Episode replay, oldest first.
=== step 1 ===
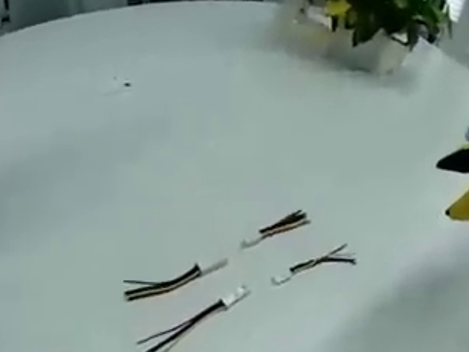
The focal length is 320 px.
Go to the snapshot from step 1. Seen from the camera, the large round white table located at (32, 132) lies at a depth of 15 inches.
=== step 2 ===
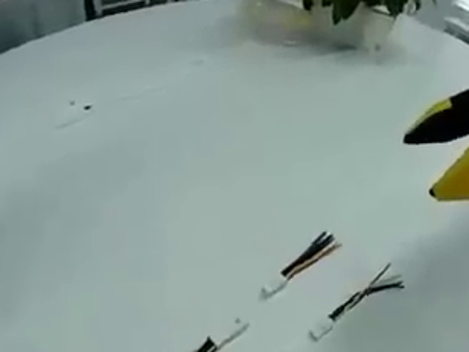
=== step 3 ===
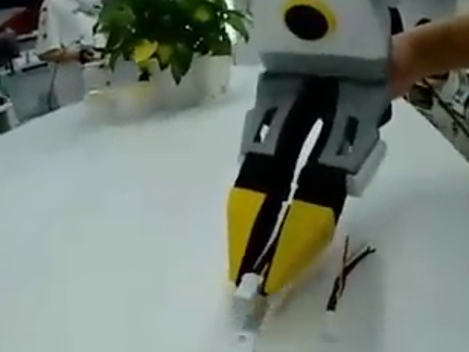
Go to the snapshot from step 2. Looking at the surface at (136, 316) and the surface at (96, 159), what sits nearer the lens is the surface at (136, 316).
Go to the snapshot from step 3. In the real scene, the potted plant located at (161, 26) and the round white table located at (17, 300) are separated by 23 inches, point to point.
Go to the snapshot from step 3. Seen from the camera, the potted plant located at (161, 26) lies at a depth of 24 inches.
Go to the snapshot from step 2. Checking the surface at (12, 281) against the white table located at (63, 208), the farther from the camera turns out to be the white table located at (63, 208).
